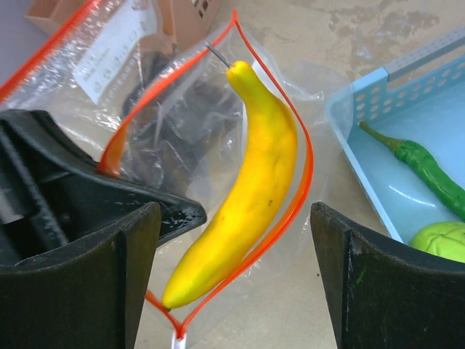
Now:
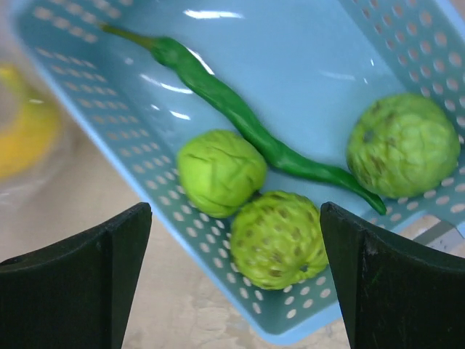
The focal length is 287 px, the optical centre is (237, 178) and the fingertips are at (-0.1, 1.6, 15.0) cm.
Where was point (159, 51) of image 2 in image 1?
[405, 149]
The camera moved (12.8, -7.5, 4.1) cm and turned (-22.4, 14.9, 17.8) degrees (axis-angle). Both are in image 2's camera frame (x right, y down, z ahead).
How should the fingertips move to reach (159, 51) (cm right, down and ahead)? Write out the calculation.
Match in image 1: (405, 149)
Lens distortion: small
Corrected for the turn = (405, 149) rotated by (22.4, -14.9, -17.8) degrees = (299, -8)
Parallax in x = 299 - 159 = 140 px
Pixels from centre = 299 - 237 = 62 px
Depth = (focal length * move right - pixels from centre * move ahead) / parallax = (287 * 12.8 - 62 * 4.1) / 140 = (3673.6 - 254.2) / 140 = 3419.4 / 140 = 24.4 cm
Right of the camera = (x - centre x) * depth / focal length = (159 - 237) * 24.4 / 287 = -6.6 cm
Down from the camera = (y - centre y) * depth / focal length = (51 - 178) * 24.4 / 287 = -10.8 cm
Offset = (right, down, depth) - fingertips = (-6.6, -10.8, 24.4) - (-0.1, 1.6, 15.0) = (-6.5, -12.4, 9.4) cm
Between the fingers? no
